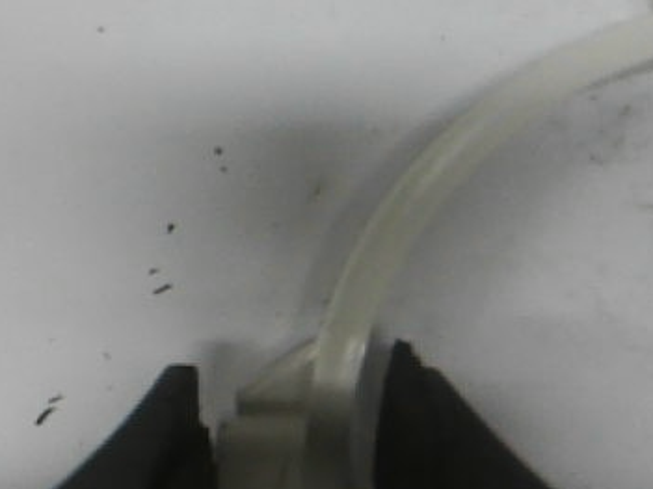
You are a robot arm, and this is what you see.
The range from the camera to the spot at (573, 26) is 13.7cm.
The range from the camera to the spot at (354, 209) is 13.7cm.
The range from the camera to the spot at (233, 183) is 13.7cm.
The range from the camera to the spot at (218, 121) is 13.7cm.
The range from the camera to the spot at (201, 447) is 11.5cm.
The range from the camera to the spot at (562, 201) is 13.7cm.
